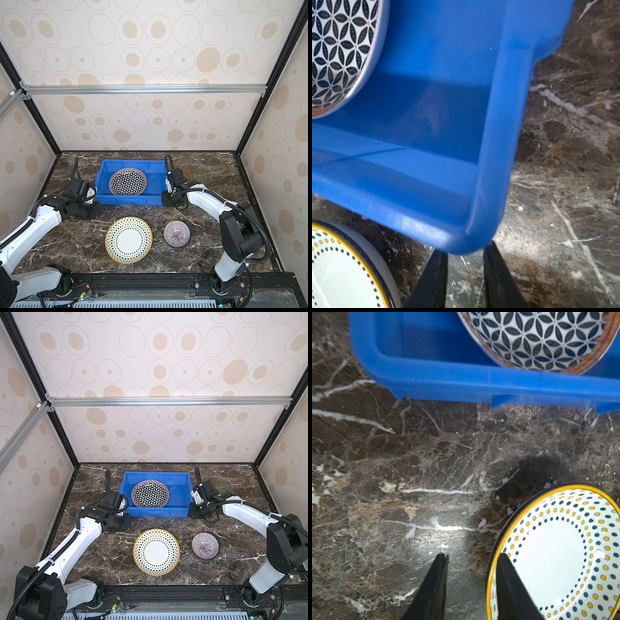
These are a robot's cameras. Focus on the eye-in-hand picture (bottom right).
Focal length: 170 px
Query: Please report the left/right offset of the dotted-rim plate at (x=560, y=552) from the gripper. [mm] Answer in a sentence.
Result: Laterally, the dotted-rim plate at (x=560, y=552) lies away from the gripper tips by 122mm to the right.
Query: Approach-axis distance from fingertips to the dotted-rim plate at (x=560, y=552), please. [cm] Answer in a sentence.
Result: The axial distance from the jaws to the dotted-rim plate at (x=560, y=552) is 9.7cm.
